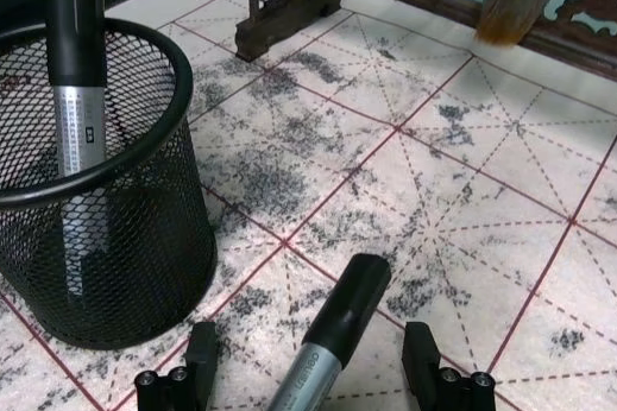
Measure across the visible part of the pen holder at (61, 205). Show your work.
Real size ≈ 12.4 cm
Edges: (36, 26), (81, 346)
Size in the image = √((81 − 36)² + (346 − 26)²) = 323 px
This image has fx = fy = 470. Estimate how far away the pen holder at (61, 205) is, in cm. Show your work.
Depth = focal length × real size / size in the image = 470 × 12.4 / 323 = 18.0 cm
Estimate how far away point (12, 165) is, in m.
0.19
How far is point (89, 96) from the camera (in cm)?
16.2
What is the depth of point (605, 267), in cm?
21.1
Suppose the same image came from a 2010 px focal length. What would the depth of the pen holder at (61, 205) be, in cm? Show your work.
Depth = focal length × real size / size in the image = 2010 × 12.4 / 323 = 77.2 cm
